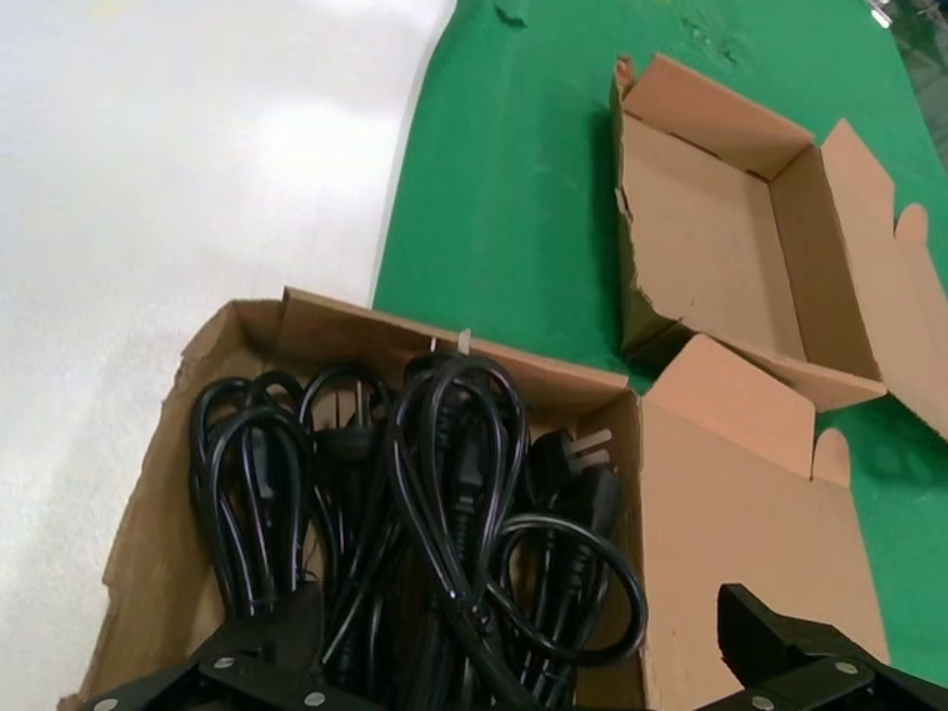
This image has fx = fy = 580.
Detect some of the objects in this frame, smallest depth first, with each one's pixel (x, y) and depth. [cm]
1. black power cord: [465, 562]; 23.1 cm
2. brown cardboard box: [725, 483]; 32.8 cm
3. brown cardboard box: [757, 237]; 49.9 cm

